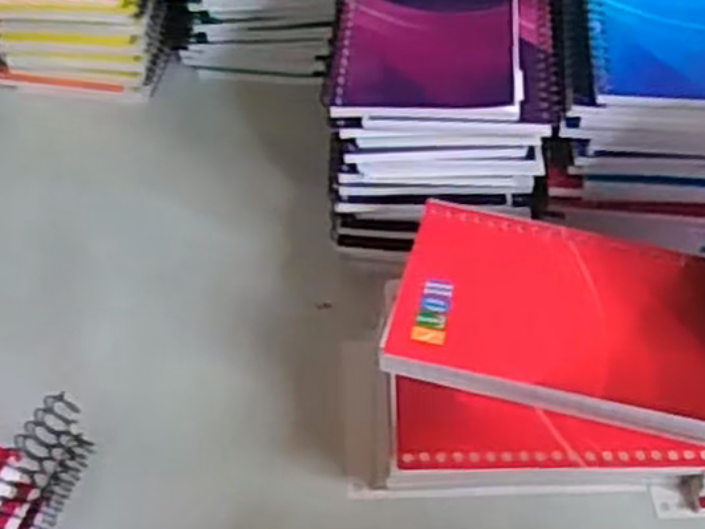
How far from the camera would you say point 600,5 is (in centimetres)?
44.6

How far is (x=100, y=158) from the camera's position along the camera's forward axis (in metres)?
0.557

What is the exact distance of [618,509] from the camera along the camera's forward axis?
1.401 ft

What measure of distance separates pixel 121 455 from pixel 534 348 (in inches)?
7.42

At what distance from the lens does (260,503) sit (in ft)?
1.411

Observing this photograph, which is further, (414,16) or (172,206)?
(172,206)

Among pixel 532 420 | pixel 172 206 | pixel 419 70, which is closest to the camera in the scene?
pixel 532 420

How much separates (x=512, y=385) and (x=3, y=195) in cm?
30.5

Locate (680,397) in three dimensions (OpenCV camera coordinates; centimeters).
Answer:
(12.4, 5.0, 37.0)

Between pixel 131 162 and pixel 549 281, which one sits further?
pixel 131 162

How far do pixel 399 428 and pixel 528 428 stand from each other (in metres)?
0.050

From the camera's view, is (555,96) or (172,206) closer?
(555,96)

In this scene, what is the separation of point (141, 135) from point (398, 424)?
266mm

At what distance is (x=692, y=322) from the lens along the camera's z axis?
1.271ft

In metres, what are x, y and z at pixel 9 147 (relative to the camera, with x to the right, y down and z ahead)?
(-0.194, -0.066, 0.559)

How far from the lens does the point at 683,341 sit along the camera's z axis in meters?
0.383

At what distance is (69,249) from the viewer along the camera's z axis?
0.519 m

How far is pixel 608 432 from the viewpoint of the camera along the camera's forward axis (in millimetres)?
378

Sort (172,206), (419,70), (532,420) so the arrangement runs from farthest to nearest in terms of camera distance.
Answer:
(172,206) > (419,70) > (532,420)

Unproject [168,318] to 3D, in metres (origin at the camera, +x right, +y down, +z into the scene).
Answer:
(-0.091, 0.027, 0.496)

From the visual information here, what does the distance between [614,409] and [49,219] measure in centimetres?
31.4

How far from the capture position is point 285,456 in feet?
1.459

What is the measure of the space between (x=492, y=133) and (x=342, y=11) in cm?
9.7
